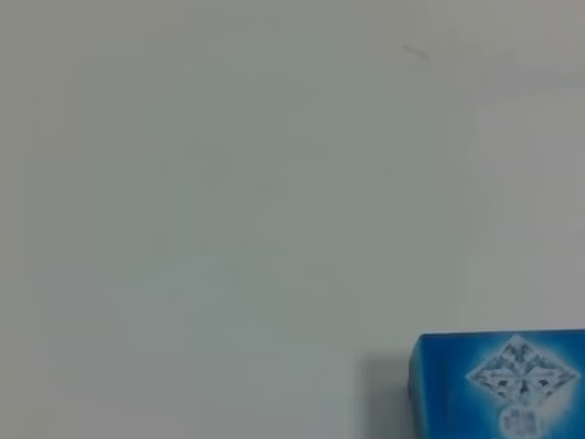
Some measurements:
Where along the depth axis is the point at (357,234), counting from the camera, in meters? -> 0.452 meters.
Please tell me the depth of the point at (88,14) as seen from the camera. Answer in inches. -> 22.8 inches.
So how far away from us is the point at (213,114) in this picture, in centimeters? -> 51.3 centimeters.
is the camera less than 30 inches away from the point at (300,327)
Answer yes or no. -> Yes.
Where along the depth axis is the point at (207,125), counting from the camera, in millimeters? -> 508 millimeters.
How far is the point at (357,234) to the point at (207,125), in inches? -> 4.5 inches.
